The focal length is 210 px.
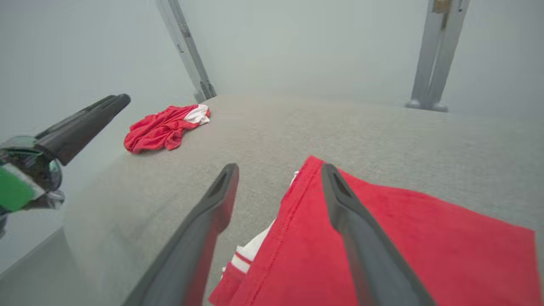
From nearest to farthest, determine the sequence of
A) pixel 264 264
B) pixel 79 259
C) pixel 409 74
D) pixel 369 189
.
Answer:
1. pixel 264 264
2. pixel 369 189
3. pixel 79 259
4. pixel 409 74

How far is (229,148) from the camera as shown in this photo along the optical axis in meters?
0.37

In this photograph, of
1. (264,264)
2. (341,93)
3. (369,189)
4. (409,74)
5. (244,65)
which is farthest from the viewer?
(244,65)

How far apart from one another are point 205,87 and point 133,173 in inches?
32.28

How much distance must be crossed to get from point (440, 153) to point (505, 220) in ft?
0.33

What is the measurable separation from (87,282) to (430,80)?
81.3 cm

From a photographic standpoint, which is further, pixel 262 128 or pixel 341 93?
pixel 341 93

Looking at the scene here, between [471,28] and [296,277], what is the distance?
633 mm

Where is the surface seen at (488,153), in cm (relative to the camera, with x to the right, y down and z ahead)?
(26.4, 0.3, 24.5)

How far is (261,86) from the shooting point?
3.070ft

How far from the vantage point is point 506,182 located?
0.691 feet

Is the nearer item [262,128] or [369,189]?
[369,189]

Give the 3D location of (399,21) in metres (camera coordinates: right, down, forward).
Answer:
(0.322, -0.326, 0.517)

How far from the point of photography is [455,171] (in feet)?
0.77

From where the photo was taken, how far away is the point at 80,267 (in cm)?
27.7

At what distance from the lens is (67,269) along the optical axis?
290 millimetres

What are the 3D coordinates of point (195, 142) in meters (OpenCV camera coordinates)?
(-0.152, -0.018, 0.418)

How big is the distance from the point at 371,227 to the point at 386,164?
8.76 inches

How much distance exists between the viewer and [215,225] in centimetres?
7.9

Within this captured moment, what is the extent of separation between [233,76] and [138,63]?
392 millimetres

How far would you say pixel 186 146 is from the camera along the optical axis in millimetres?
413

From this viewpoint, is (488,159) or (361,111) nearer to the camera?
(488,159)

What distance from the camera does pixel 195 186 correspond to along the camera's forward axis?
31.7 cm
